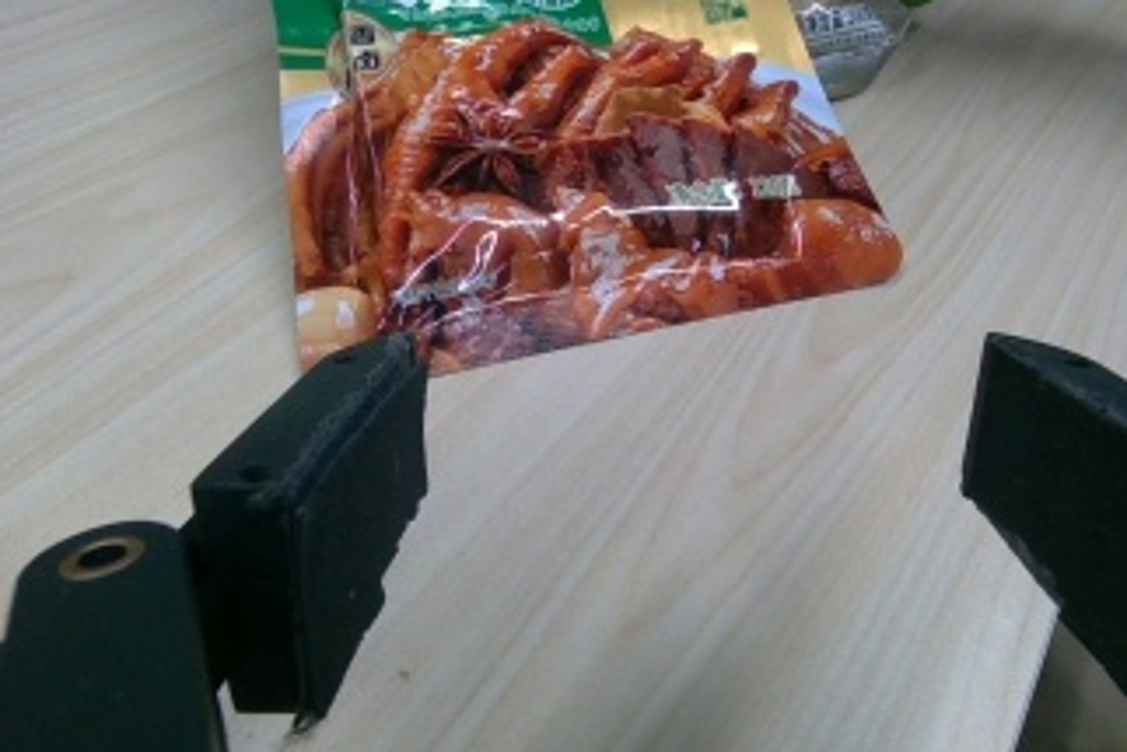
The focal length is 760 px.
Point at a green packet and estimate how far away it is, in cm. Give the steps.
Pixel: (575, 180)
Edge pixels: (285, 151), (812, 78)
Span in pixels = sqrt((812 - 285)^2 + (151 - 78)^2) = 532 px
Actual span ≈ 15.5 cm
Depth = focal length * actual span / span in pixels = 760 * 15.5 / 532 = 22.1 cm
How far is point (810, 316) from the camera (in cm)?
20.5
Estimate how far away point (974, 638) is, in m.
0.151
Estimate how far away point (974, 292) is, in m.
0.216
